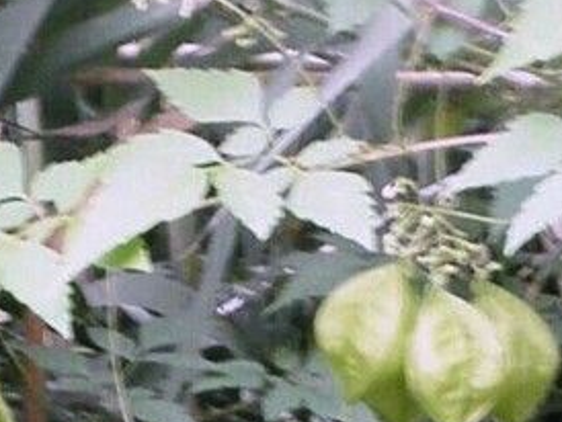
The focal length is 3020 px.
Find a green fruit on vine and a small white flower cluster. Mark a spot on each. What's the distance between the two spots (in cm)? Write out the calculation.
Green fruit on vine: pixel (454, 361), depth: about 54.5 cm
Small white flower cluster: pixel (431, 240), depth: about 57.1 cm
Offset in the image plane: about 2.3 cm
Depth offset = 57.1 - 54.5 = 2.6 cm
Straight-line distance = sqrt(offset in the image plane^2 + depth offset^2) = sqrt(2.3^2 + 2.6^2) = 3.5 cm
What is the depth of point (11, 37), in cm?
68.3
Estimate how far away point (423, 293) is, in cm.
56.1
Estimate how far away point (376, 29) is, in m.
0.612
